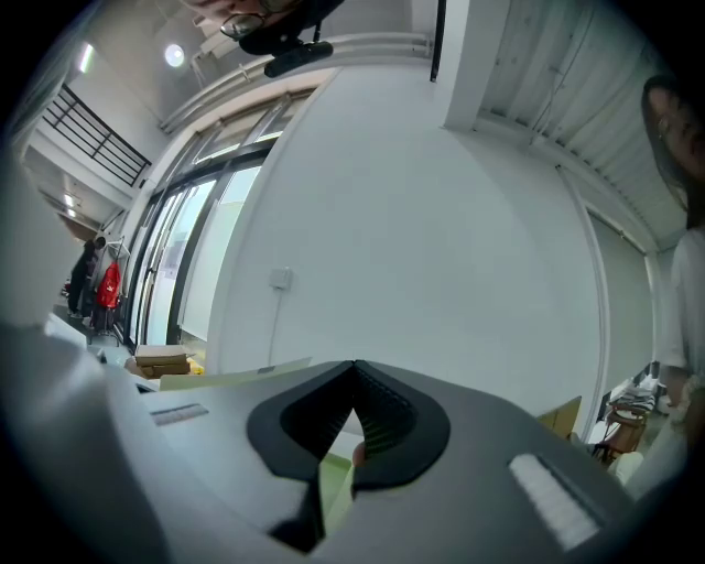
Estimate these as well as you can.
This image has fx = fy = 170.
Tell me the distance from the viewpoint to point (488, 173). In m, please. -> 0.692
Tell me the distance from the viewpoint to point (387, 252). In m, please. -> 0.648
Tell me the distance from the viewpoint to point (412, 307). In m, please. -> 0.584
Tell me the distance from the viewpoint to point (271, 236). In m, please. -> 0.739
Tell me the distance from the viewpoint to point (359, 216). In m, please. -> 0.703
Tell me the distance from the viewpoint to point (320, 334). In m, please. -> 0.602
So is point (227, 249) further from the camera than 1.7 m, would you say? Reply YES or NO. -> NO
